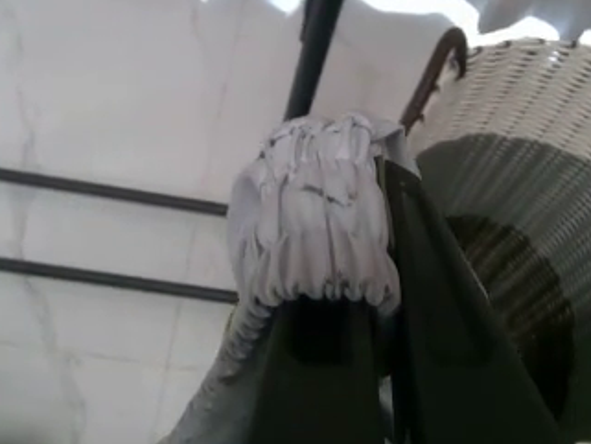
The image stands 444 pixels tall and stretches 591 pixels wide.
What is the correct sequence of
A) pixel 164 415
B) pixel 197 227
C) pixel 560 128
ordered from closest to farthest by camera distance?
pixel 560 128 < pixel 164 415 < pixel 197 227

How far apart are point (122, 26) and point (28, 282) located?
52.0 cm

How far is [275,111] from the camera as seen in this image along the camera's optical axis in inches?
42.15

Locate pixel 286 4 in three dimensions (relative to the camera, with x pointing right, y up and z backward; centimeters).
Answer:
(-1.9, 44.4, -120.6)

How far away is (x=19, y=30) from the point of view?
1.061m

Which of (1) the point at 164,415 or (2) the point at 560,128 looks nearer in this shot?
(2) the point at 560,128

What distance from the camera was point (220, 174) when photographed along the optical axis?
98.6 cm

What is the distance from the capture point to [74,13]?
110.1cm

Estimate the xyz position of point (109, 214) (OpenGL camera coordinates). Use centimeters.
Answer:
(-27.9, 1.2, -91.2)

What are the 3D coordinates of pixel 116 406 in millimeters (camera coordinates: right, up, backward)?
(-229, -236, -786)

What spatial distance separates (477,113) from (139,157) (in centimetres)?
55.9

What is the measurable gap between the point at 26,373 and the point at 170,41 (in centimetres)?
63.0

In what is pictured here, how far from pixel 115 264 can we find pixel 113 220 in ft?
0.236

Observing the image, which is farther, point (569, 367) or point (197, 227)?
point (197, 227)

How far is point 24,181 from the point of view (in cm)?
90.9

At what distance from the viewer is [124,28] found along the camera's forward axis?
43.47 inches

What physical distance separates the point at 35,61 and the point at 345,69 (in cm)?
55.7

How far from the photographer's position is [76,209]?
2.975ft

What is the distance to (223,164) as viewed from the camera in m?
0.995

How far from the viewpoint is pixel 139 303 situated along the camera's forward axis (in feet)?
2.808

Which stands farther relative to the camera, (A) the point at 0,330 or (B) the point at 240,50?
(B) the point at 240,50

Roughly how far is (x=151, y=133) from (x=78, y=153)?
0.121 metres

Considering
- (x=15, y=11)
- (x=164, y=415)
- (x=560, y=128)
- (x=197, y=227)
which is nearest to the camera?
(x=560, y=128)
